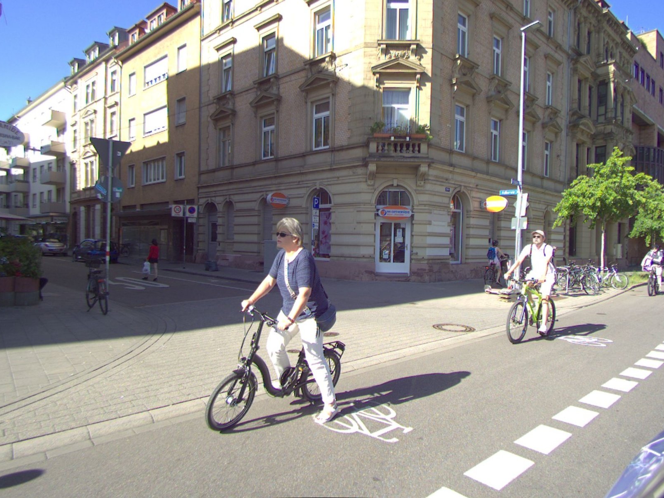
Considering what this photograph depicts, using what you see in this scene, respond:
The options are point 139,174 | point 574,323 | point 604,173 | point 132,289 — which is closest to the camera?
point 574,323

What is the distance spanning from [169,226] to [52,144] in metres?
21.1

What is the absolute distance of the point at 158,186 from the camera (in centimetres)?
2687

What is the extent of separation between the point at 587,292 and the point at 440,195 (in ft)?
20.0

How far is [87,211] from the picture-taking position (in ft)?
114

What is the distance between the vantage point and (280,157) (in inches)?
757

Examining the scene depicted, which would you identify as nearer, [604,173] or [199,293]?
[199,293]

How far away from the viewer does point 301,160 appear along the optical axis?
60.4 ft

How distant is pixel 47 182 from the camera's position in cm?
3896

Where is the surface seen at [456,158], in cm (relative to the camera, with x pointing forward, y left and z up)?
(1729, -520, 365)

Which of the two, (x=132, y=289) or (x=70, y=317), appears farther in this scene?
(x=132, y=289)

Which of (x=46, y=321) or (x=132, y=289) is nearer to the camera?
(x=46, y=321)

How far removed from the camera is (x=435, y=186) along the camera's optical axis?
646 inches

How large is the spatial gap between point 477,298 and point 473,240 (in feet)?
22.4

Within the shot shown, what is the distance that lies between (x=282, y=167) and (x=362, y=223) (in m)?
5.28

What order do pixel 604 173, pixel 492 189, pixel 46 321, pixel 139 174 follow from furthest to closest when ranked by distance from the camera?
1. pixel 139 174
2. pixel 604 173
3. pixel 492 189
4. pixel 46 321

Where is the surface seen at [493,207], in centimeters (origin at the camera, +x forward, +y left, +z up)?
(1826, -711, 177)

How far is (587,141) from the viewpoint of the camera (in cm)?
2638

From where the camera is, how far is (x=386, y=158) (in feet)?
49.9

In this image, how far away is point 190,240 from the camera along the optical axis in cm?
2539

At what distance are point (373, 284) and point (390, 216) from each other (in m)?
2.83

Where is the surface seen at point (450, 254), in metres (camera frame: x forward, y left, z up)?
(19.63, -5.63, -0.24)

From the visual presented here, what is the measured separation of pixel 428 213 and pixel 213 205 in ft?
43.1
